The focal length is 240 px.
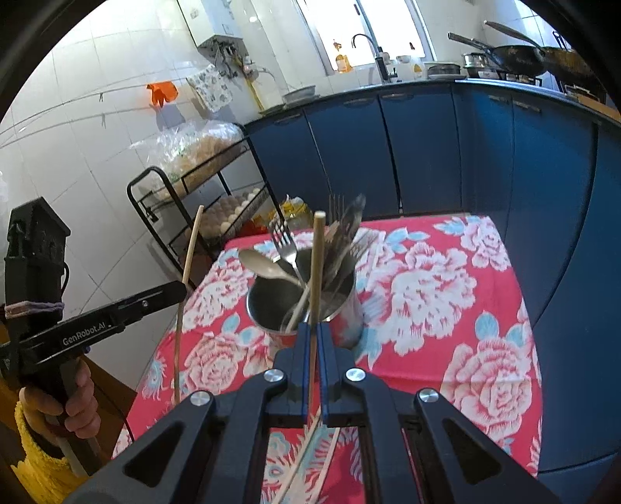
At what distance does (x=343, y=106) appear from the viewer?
965mm

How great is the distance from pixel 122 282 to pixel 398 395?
31.64 inches

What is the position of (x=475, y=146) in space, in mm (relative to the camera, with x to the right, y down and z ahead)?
(763, -571, 796)

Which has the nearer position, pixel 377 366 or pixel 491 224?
pixel 377 366

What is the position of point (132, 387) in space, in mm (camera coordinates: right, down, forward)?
(-586, 387, 545)

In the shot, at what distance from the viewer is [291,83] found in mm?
1319

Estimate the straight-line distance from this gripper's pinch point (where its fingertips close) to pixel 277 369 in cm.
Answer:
5.2

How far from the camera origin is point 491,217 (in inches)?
32.05

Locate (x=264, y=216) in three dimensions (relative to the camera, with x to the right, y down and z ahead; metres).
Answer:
(-0.237, -0.273, 1.177)

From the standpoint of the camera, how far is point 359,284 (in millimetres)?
328

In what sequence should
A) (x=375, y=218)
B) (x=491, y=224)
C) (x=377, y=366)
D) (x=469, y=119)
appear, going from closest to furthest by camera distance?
(x=377, y=366) → (x=491, y=224) → (x=469, y=119) → (x=375, y=218)

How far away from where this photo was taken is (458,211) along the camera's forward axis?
118.8 cm

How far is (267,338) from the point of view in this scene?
307mm

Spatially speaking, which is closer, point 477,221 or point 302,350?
point 302,350

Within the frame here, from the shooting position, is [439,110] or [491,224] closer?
[491,224]

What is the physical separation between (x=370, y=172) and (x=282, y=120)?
1.807ft

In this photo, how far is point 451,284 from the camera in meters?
0.273

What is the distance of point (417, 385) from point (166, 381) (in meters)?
0.357

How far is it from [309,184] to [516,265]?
3.720 ft

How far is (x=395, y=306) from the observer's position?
0.281 metres

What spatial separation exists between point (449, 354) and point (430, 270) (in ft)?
0.423

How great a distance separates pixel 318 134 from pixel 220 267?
0.959m

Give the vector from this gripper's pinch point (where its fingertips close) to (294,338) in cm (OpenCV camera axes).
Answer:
(-1.7, 2.9, 8.9)

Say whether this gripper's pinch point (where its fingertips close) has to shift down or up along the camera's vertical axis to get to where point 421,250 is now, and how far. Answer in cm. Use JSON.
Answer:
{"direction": "up", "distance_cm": 6.6}

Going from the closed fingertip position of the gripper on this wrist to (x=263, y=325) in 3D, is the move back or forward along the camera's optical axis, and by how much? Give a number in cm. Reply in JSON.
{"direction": "forward", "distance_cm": 12.1}

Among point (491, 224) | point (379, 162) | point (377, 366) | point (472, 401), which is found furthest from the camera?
point (379, 162)

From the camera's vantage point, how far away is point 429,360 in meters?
0.217
